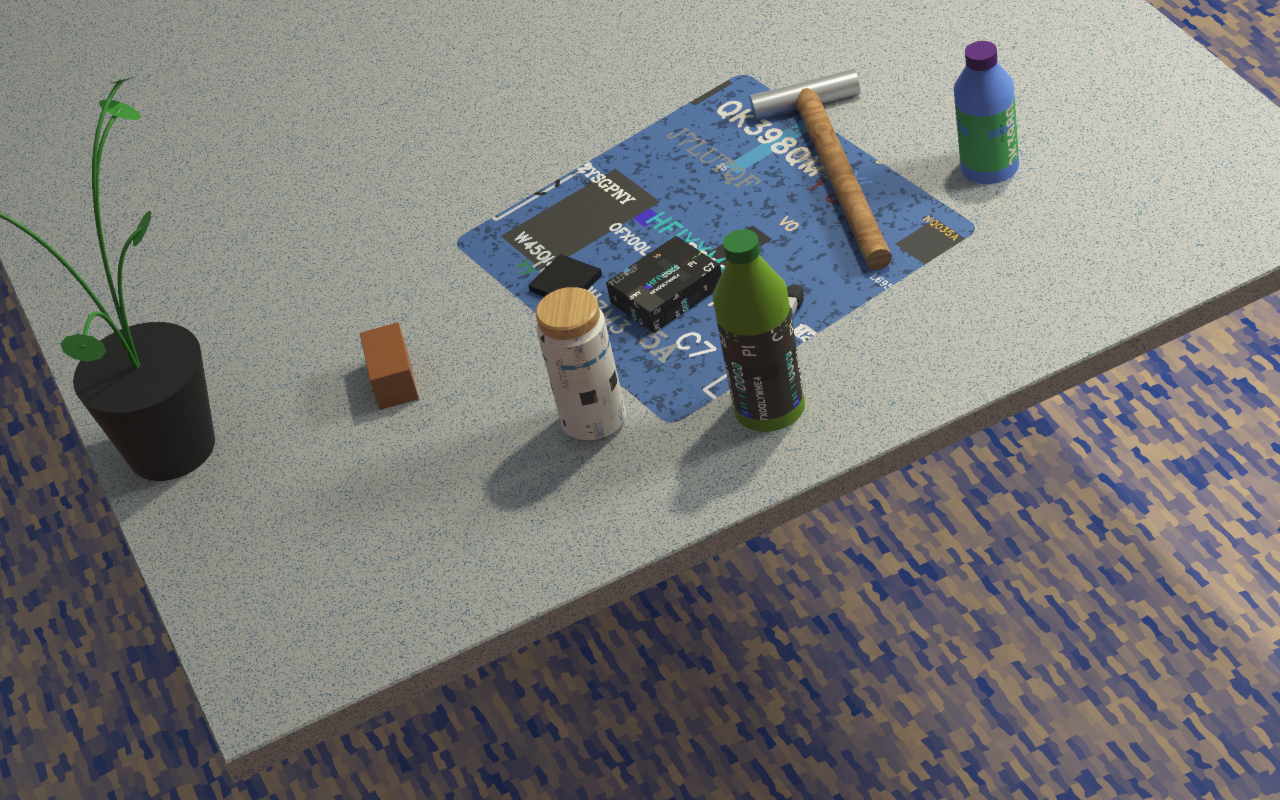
Please report the distance between the lens and the bottle seen at (986,117). A rough figure will do. 2.3 m
What's the distance from my viewpoint to the box seen at (664,284)? A rough figure will do. 2.3 m
Quick sanity check: point (773,225) more than 4 m out from the camera? nope
How far do you reckon the bottle seen at (986,117) is from point (755,259)? A rough figure will do. 0.4 m
